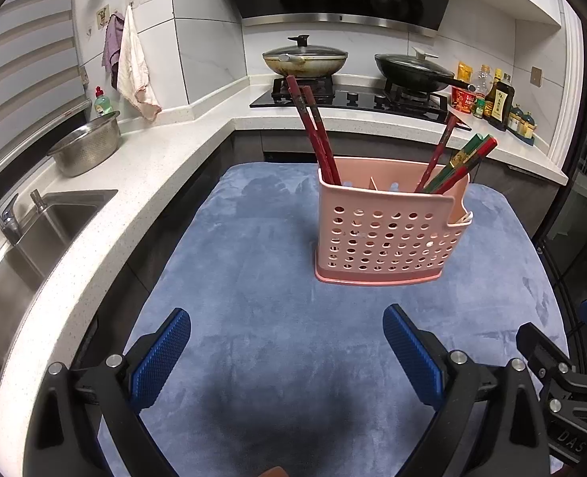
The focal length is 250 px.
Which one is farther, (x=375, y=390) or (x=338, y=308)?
(x=338, y=308)

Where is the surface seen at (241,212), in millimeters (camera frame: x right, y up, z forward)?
(-89, 46, 416)

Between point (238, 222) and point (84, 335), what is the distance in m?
0.306

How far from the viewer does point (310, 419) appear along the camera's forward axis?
0.646 feet

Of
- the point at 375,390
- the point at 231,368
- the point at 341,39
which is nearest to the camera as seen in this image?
the point at 375,390

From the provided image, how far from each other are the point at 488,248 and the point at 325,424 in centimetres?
38.5

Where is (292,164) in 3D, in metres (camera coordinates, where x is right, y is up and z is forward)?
(-0.002, 0.163, 0.523)

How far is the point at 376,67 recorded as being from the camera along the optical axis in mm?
906

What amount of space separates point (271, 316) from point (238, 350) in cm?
5.8

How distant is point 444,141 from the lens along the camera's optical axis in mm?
224

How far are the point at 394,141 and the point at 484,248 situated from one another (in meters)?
0.416

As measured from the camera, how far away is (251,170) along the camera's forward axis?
0.510 meters

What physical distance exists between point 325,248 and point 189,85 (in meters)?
0.682

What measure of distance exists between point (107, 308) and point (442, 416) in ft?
1.310

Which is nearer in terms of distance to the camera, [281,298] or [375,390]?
[375,390]

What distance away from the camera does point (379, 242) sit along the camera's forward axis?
0.252m

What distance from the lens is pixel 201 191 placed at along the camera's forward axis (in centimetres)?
54.1

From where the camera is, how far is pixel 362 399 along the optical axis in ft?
0.683

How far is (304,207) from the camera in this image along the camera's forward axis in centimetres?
41.9

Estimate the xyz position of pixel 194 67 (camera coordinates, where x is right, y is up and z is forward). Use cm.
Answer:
(-31.1, 54.6, 59.3)

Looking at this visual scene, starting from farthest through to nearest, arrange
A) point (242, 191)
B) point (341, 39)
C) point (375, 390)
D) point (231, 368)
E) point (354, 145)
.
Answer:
point (341, 39), point (354, 145), point (242, 191), point (231, 368), point (375, 390)

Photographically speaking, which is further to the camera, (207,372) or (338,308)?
(338,308)

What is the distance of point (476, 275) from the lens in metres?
0.300
